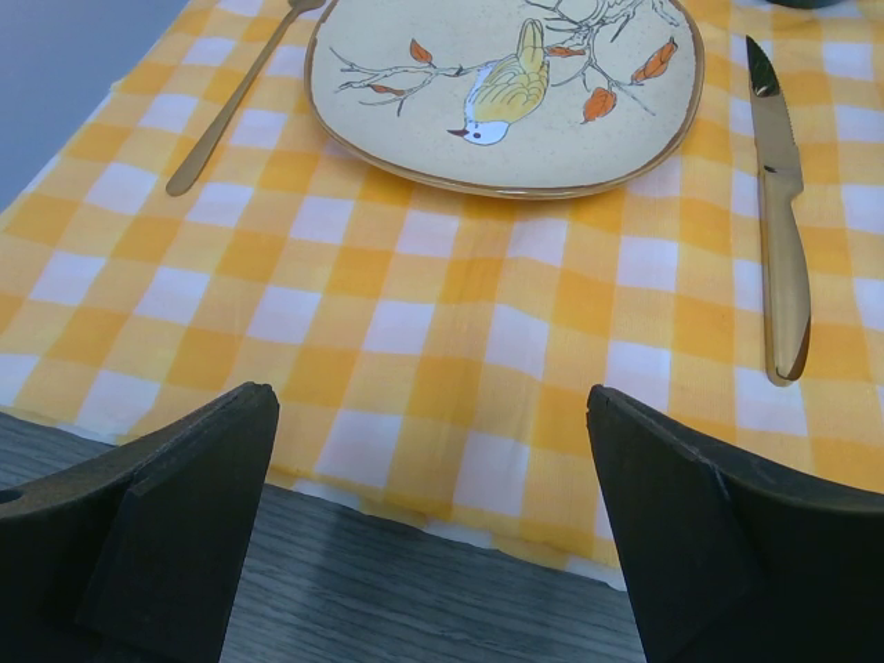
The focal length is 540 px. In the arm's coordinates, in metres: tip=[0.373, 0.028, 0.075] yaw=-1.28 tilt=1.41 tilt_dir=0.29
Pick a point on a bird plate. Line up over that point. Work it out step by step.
Bird plate: pixel (486, 97)
Spot straight below the gripper: (435, 452)
Offset right in the image ≈ 0.027 m
Offset up in the image ≈ 0.181 m
Image right, in the arm's axes = (cos(yaw), sin(yaw)) = (cos(-1.28), sin(-1.28)) = (0.287, -0.958)
Image up, in the arm's axes = (-sin(yaw), cos(yaw)) = (0.958, 0.287)
Move = offset right · image right + offset up · image up = 0.027 · (0.287, -0.958) + 0.181 · (0.958, 0.287) = (0.181, 0.026) m
Target = tip + move = (0.373, 0.028) + (0.181, 0.026) = (0.554, 0.054) m
Length of the move = √(0.181² + 0.026²) = 0.183 m
Lined up already (within 0.02 m)? 0.183 ≥ 0.02, so no
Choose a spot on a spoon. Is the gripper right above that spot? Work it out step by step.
Spoon: pixel (191, 166)
Spot straight below the gripper: (435, 452)
Offset right in the image ≈ -0.121 m
Offset up in the image ≈ 0.147 m
Image right, in the arm's axes = (cos(yaw), sin(yaw)) = (cos(-1.28), sin(-1.28)) = (0.287, -0.958)
Image up, in the arm's axes = (-sin(yaw), cos(yaw)) = (0.958, 0.287)
Move = offset right · image right + offset up · image up = -0.121 · (0.287, -0.958) + 0.147 · (0.958, 0.287) = (0.106, 0.158) m
Target = tip + move = (0.373, 0.028) + (0.106, 0.158) = (0.479, 0.186) m
Length of the move = √(0.106² + 0.158²) = 0.190 m
Lined up (within 0.02 m)? 0.190 ≥ 0.02, so no
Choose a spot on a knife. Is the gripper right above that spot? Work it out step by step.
Knife: pixel (781, 183)
Spot straight below the gripper: (435, 452)
Offset right in the image ≈ 0.162 m
Offset up in the image ≈ 0.127 m
Image right, in the arm's axes = (cos(yaw), sin(yaw)) = (cos(-1.28), sin(-1.28)) = (0.287, -0.958)
Image up, in the arm's axes = (-sin(yaw), cos(yaw)) = (0.958, 0.287)
Move = offset right · image right + offset up · image up = 0.162 · (0.287, -0.958) + 0.127 · (0.958, 0.287) = (0.168, -0.119) m
Target = tip + move = (0.373, 0.028) + (0.168, -0.119) = (0.541, -0.091) m
Length of the move = √(0.168² + (-0.119)²) = 0.206 m
Lined up (within 0.02 m)? 0.206 ≥ 0.02, so no
